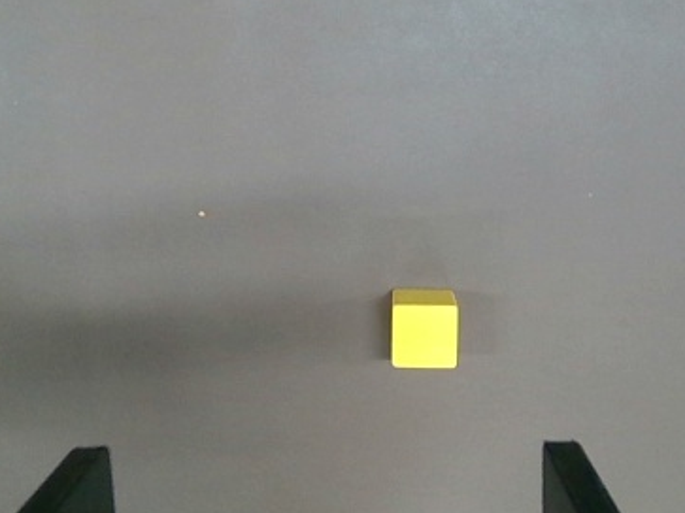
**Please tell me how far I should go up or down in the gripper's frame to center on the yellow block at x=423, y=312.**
7.2 centimetres down.

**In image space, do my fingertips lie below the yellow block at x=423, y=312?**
Yes.

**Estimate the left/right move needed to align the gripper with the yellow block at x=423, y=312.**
4.9 centimetres right.

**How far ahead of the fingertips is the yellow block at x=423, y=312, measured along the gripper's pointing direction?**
36.9 centimetres.

